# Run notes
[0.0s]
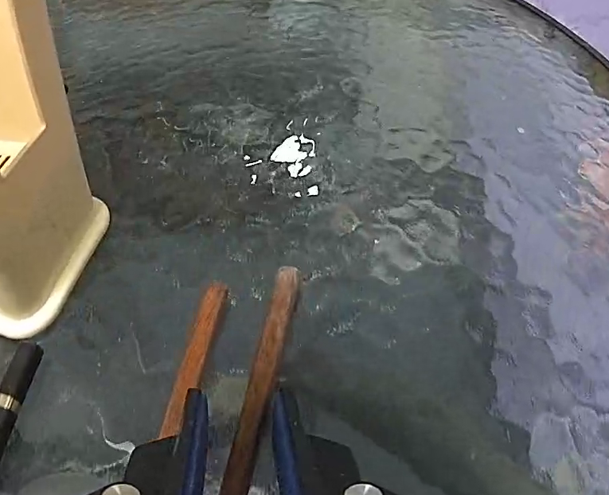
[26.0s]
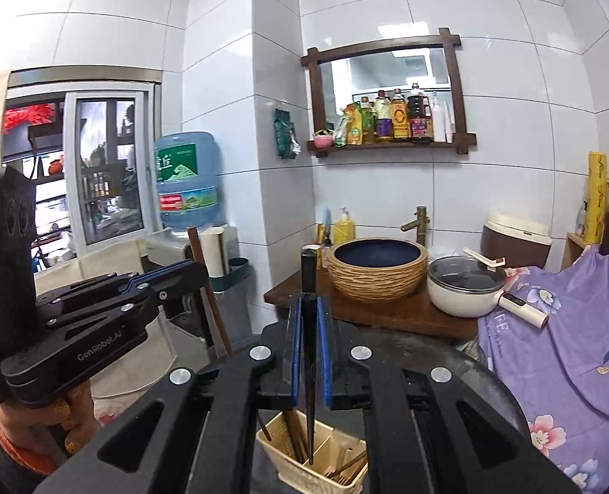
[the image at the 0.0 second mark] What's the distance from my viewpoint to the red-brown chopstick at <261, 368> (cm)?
13.5 cm
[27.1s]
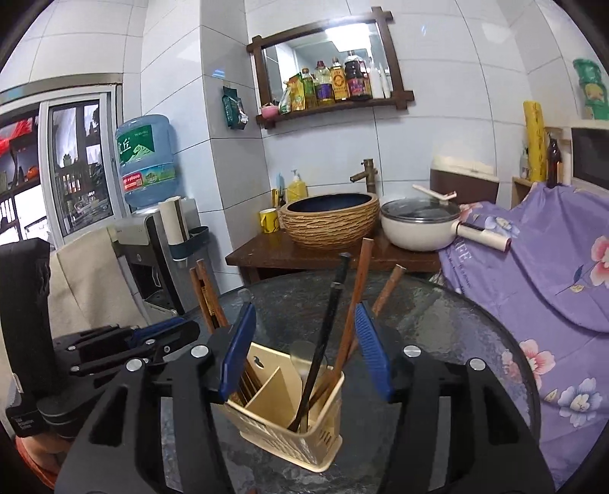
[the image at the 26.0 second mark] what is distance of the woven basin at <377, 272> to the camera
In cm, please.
79.8 cm
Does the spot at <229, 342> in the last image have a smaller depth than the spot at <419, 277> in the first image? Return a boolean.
true
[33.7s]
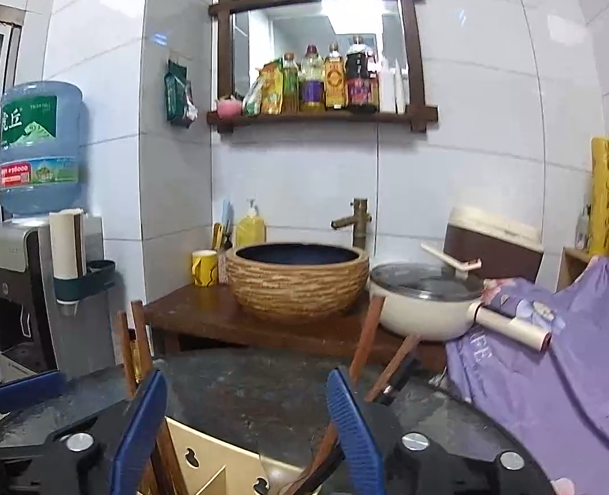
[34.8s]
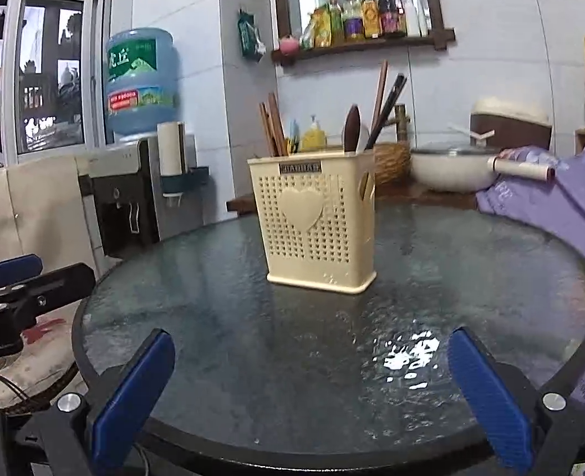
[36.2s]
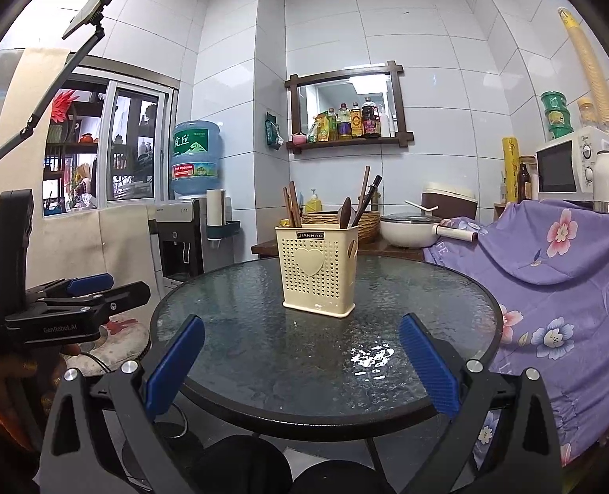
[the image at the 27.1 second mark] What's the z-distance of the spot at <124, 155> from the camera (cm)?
68.8 cm
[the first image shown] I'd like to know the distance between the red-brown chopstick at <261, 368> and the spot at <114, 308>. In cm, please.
5.5 cm
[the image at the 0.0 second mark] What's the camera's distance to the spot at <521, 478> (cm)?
12.1 cm
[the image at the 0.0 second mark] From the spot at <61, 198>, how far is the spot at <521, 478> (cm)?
16.6 cm
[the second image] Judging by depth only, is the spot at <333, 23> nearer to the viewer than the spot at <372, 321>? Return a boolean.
false
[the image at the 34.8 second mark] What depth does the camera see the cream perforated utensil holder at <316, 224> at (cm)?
37.9 cm
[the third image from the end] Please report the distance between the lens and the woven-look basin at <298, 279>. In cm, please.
77.7 cm
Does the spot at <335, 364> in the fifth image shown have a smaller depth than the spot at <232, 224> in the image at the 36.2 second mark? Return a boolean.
true
